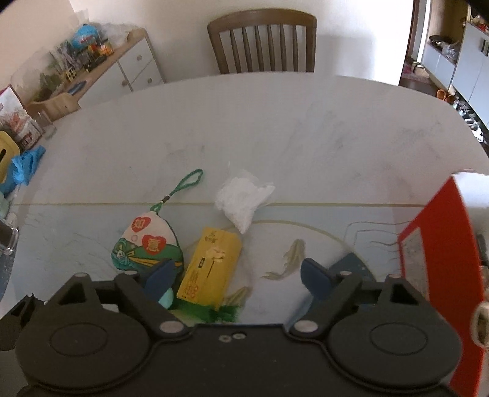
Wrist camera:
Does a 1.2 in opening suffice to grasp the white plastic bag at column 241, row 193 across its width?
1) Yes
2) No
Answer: 2)
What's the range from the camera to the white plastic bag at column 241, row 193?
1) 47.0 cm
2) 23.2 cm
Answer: 2)
